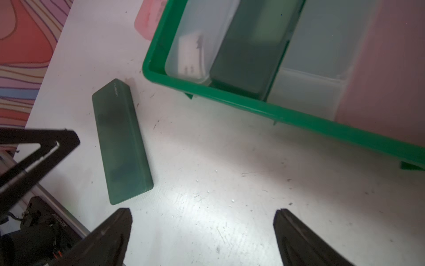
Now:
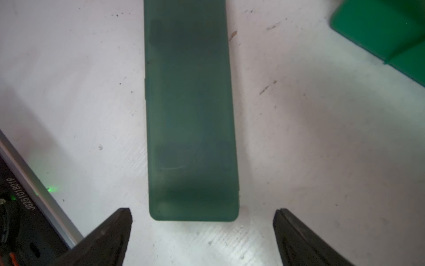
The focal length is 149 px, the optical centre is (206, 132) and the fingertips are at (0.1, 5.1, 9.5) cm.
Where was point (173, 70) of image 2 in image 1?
[111, 133]
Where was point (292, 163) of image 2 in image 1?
[173, 157]
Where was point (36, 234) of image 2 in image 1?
[70, 239]
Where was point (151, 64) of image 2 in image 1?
[100, 134]
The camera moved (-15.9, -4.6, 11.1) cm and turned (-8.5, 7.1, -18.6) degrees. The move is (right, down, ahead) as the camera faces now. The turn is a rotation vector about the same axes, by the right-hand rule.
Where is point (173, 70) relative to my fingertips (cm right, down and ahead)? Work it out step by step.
In image 1: (111, 133)
Lens distortion: small
With the camera's turn undone = (111, 133) rotated by (8.5, -7.1, 18.6) degrees = (89, 73)
Disparity in x = 89 − 173 = -84 px
Pixels from centre = 89 − 206 = -117 px
Depth = (focal length × move right − pixels from centre × move ahead) / disparity = (149 × (-15.9) − (-117) × 11.1) / (-84) = (-2369.1 − (-1298.7)) / (-84) = -1070.4 / (-84) = 12.7 cm
Right of the camera ≈ -2.8 cm
Down from the camera ≈ -4.9 cm
From the fingertips = (right, down, depth) − fingertips = (-2.8, -4.9, 12.7) − (0.1, 5.1, 9.5) = (-2.9, -10.0, 3.2) cm
Between the fingers? no
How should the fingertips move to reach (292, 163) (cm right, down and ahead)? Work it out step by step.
In image 1: (173, 157)
Lens distortion: small
With the camera's turn undone = (173, 157) rotated by (8.5, -7.1, 18.6) degrees = (151, 120)
Disparity in x = 151 − 292 = -141 px
Pixels from centre = 151 − 206 = -55 px
Depth = (focal length × move right − pixels from centre × move ahead) / disparity = (149 × (-15.9) − (-55) × 11.1) / (-141) = (-2369.1 − (-610.5)) / (-141) = -1758.6 / (-141) = 12.5 cm
Right of the camera ≈ 7.2 cm
Down from the camera ≈ 2.4 cm
From the fingertips = (right, down, depth) − fingertips = (7.2, 2.4, 12.5) − (0.1, 5.1, 9.5) = (7.1, -2.7, 3.0) cm
Between the fingers? no
